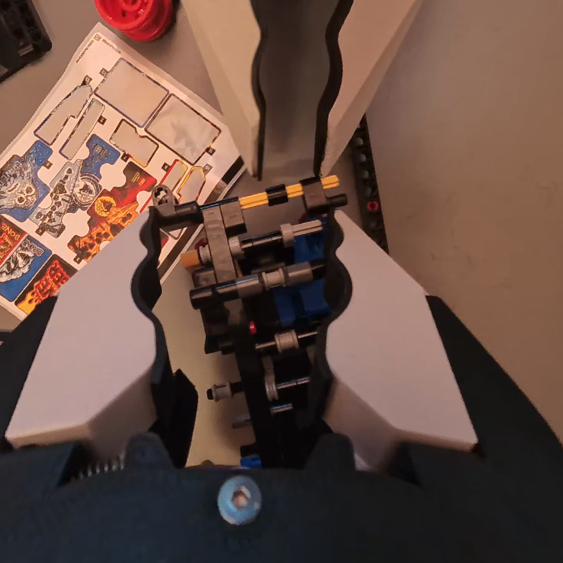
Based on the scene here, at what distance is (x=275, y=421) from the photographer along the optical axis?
140 millimetres

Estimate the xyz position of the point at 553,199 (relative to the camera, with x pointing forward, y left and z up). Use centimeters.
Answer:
(19.1, -13.2, 4.3)

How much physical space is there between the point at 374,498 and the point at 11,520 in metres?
0.048

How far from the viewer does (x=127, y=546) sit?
0.046 meters

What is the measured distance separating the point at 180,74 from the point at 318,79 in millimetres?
71

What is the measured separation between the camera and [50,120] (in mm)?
169

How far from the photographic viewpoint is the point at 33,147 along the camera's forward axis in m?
0.169

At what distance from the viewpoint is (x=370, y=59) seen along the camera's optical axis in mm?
108

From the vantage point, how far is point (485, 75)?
18.3cm

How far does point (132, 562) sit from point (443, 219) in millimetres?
186

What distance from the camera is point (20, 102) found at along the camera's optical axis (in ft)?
0.549

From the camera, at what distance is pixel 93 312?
0.081 meters

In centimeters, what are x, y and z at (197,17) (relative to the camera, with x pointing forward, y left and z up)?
(9.8, 2.5, 7.9)

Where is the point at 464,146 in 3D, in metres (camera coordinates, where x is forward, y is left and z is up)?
(0.186, -0.090, 0.069)

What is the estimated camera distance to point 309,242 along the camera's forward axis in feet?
0.491
